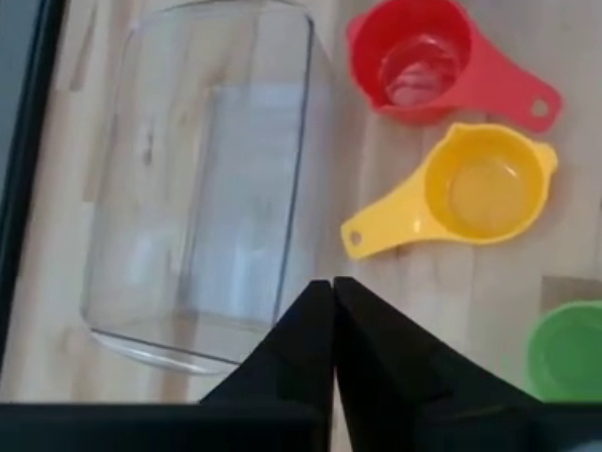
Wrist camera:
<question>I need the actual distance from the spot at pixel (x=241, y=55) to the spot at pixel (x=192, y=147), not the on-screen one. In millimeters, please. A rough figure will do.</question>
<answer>Approx. 95 millimetres.</answer>
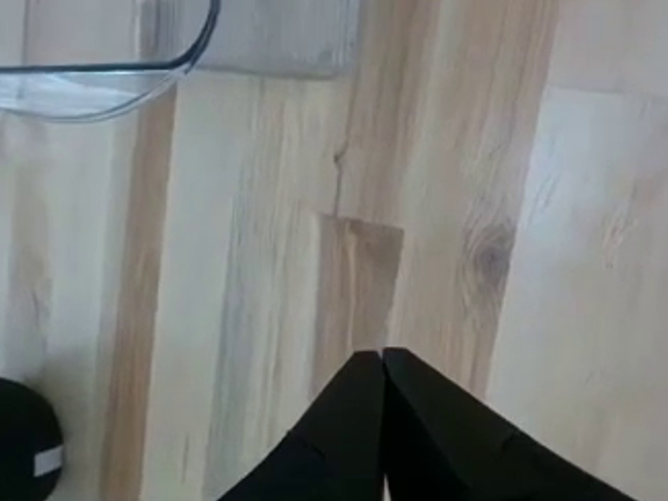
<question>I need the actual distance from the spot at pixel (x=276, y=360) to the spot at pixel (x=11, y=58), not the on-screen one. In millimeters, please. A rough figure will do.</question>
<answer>Approx. 252 millimetres.</answer>
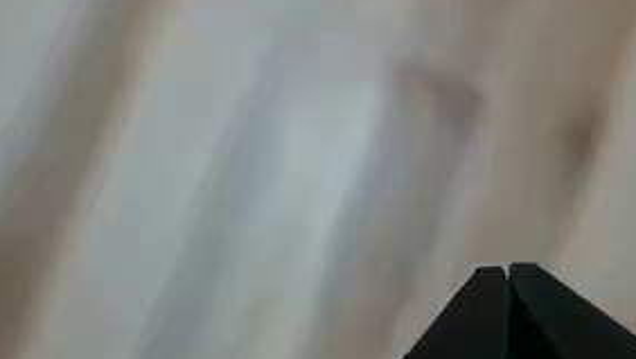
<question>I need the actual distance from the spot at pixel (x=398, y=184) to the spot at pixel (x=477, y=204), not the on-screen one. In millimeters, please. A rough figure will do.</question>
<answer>Approx. 30 millimetres.</answer>
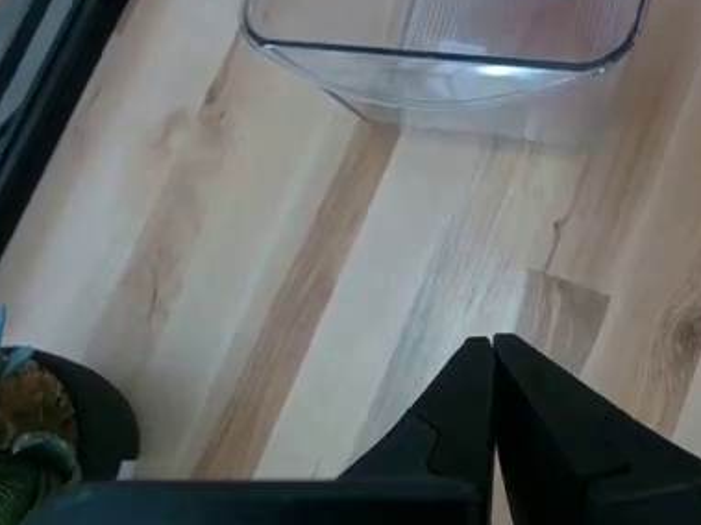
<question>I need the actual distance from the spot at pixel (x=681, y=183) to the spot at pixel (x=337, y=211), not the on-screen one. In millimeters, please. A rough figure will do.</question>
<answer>Approx. 174 millimetres.</answer>
